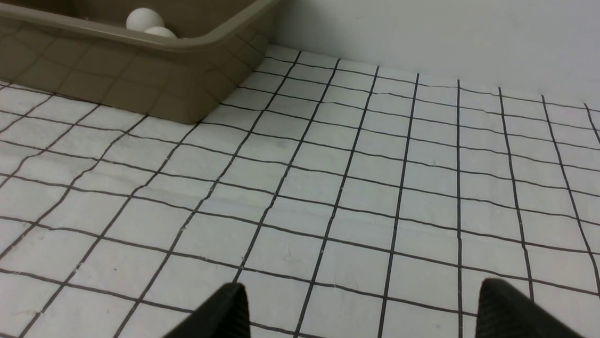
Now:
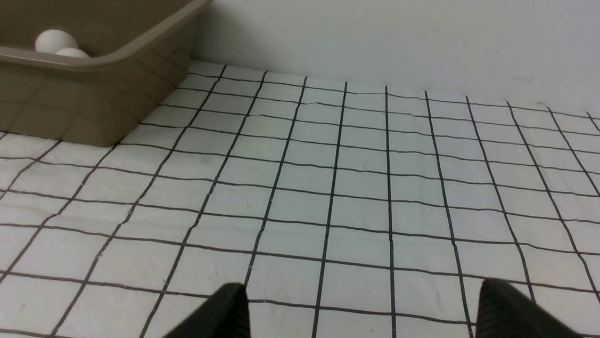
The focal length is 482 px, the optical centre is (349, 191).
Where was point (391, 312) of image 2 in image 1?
[457, 310]
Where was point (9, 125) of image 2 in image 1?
[101, 97]
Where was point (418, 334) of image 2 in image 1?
hidden
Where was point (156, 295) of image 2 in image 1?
[235, 270]
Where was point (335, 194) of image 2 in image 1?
[404, 187]
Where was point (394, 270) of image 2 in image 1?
[461, 268]
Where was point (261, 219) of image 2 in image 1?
[332, 206]
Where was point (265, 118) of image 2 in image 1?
[337, 106]
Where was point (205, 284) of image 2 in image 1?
[279, 264]
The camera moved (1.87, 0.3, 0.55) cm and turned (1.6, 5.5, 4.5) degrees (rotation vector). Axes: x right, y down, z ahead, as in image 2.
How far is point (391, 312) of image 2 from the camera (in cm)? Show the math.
In image 1: (457, 310)
Lens distortion: small
Without the rotation = (457, 310) rotated by (-1.6, -5.5, -4.5) degrees = (419, 315)
Disparity in x = 419 - 391 = 28 px
Pixels from centre = 419 - 349 = 70 px
Depth = (focal length · move right - pixels from centre · move ahead) / disparity = (482 · 1.87 - 70 · 0.55) / 28 = (901.34 - 38.5) / 28 = 862.84 / 28 = 30.8 cm
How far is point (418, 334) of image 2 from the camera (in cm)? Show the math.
In image 1: hidden, so can't triangulate
Estimated depth ≈ 29.2 cm
